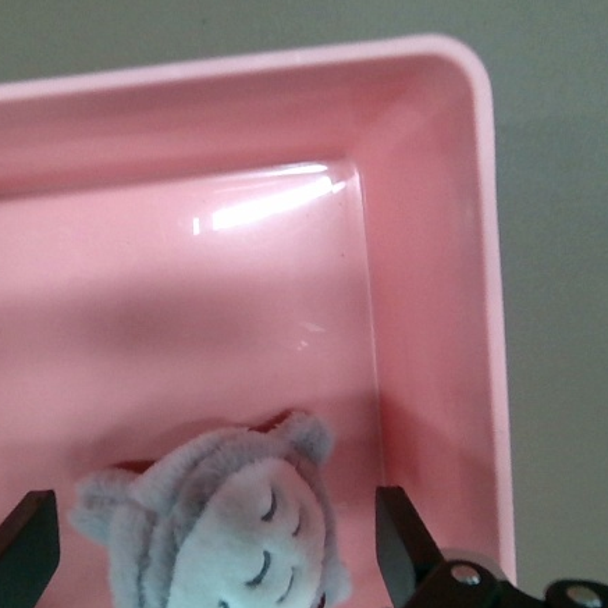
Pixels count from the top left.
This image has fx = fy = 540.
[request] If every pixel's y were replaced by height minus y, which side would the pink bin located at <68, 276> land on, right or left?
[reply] left
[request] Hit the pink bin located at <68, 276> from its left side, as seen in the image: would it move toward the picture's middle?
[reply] yes
